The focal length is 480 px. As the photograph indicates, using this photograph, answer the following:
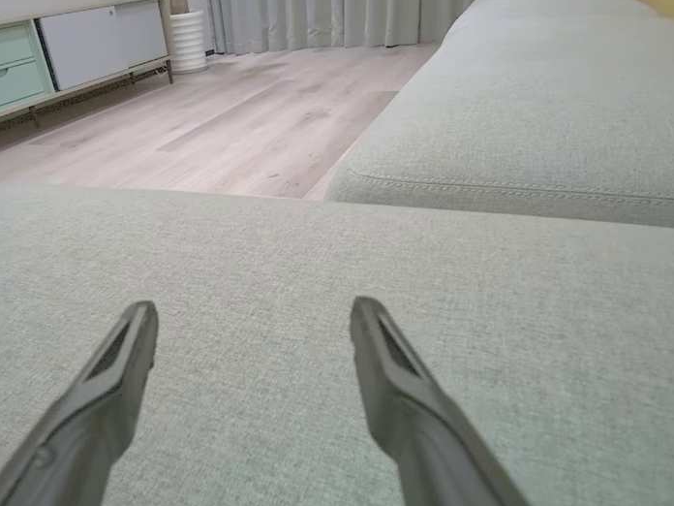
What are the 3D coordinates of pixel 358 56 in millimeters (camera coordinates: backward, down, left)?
(-3129, -1229, -124)

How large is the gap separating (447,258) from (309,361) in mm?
113

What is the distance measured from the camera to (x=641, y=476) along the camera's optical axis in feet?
0.518

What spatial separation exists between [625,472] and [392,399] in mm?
118

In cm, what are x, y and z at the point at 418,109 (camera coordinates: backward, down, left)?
(-64.6, -18.2, -10.1)

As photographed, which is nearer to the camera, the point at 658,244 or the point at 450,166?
the point at 658,244

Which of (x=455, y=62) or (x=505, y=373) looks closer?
(x=505, y=373)

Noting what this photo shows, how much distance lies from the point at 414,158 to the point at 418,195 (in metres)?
0.046

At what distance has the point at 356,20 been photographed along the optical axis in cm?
343.4

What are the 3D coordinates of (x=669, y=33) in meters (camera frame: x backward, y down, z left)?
(-0.985, -0.398, -0.597)

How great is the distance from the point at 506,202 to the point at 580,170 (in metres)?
0.068

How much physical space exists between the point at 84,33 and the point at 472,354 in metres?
2.580

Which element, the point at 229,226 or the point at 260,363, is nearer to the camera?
the point at 260,363

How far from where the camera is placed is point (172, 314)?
0.753ft

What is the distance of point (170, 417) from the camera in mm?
174

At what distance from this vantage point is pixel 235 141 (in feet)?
5.816

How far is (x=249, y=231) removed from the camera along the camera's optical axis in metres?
0.321

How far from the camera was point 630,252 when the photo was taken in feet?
0.962

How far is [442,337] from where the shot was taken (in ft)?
0.700

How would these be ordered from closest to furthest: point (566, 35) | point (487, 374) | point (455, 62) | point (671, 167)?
1. point (487, 374)
2. point (671, 167)
3. point (455, 62)
4. point (566, 35)

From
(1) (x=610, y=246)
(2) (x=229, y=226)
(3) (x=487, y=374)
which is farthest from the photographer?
(2) (x=229, y=226)

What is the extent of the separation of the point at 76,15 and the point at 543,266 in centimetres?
252.7

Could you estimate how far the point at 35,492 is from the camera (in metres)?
0.057
